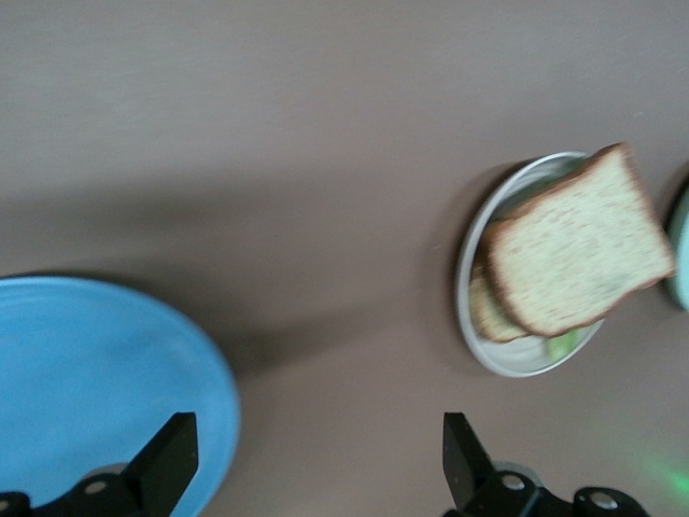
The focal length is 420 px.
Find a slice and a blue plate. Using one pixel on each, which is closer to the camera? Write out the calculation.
Slice: pixel (585, 245), depth ≈ 33.5 cm
Blue plate: pixel (101, 363), depth ≈ 24.5 cm
Comparison: 24.5 < 33.5
Answer: blue plate
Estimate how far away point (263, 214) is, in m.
0.270
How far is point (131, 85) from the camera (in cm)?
22.3
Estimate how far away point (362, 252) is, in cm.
30.7
